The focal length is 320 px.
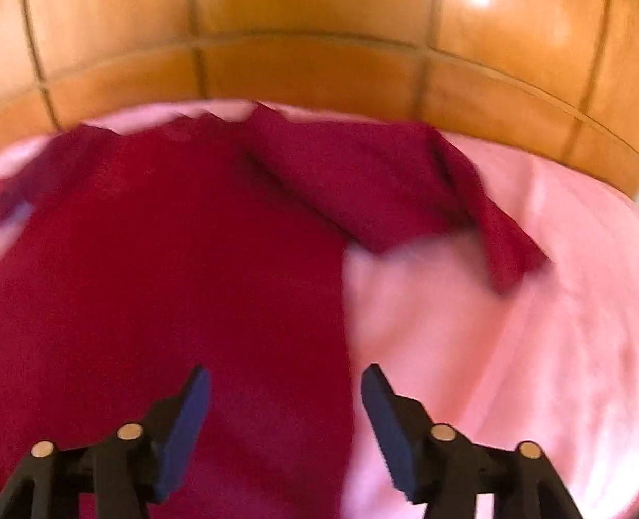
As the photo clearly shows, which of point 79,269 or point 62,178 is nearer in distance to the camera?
point 79,269

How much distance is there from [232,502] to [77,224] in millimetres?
306

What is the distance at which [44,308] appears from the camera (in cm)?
19.3

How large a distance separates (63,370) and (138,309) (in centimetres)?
7.7

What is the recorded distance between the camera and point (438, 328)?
0.229 metres

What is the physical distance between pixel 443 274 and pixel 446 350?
0.258 ft

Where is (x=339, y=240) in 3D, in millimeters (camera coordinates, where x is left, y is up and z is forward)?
(-18, 17, 275)

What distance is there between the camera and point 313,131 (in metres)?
0.295

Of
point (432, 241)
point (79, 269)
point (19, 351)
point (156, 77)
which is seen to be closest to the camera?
point (19, 351)

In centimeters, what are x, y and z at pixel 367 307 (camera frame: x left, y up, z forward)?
(-3.7, -3.5, 23.6)

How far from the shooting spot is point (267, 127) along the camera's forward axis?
0.305 m

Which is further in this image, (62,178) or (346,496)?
(62,178)

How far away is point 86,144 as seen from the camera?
35.0cm

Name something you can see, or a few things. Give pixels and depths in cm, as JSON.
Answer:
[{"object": "pink cloth", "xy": [515, 339], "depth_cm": 21.7}, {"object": "dark red shirt", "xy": [161, 278], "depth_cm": 22.8}]

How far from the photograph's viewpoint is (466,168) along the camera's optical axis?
29.7 centimetres

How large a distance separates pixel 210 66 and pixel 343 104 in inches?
9.85

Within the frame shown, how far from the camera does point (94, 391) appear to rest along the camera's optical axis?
0.156m

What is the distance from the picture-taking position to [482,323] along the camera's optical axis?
9.27 inches
